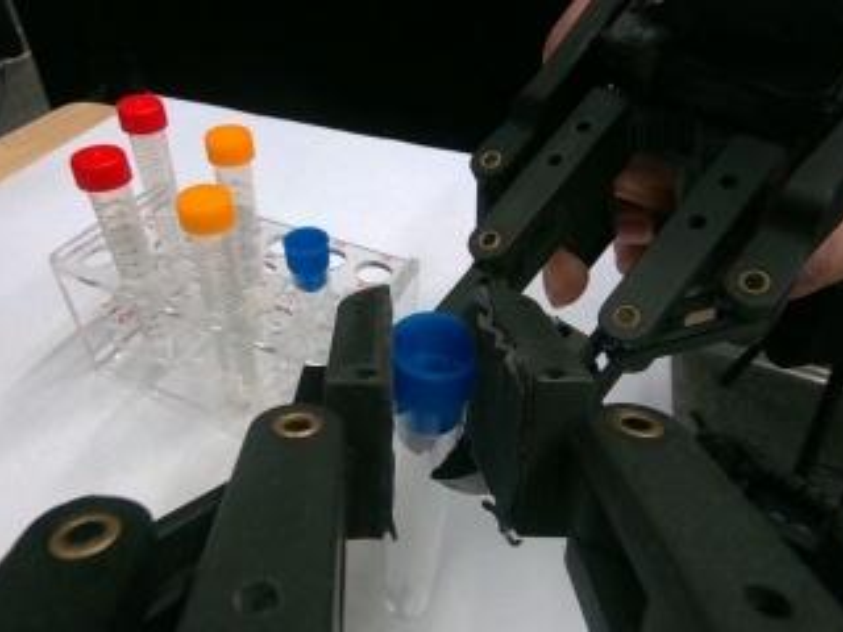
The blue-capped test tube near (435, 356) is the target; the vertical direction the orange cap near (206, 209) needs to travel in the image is down.
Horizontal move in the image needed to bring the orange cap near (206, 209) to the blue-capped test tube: right.
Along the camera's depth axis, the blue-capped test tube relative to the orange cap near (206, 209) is closer.
